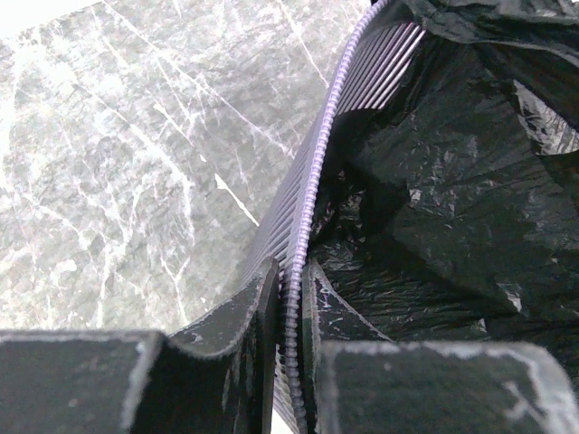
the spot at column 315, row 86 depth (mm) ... 542
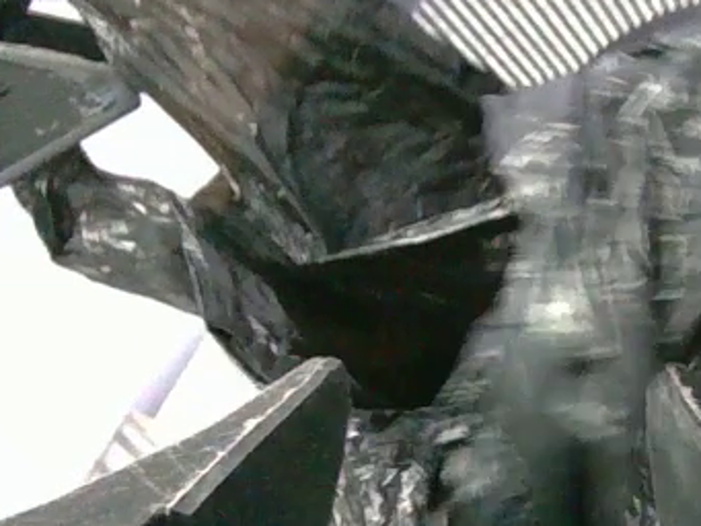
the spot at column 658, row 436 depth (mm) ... 131
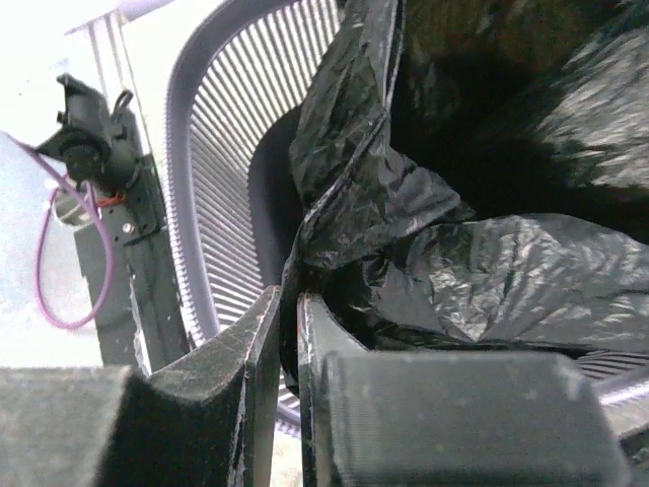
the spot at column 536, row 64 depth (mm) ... 251
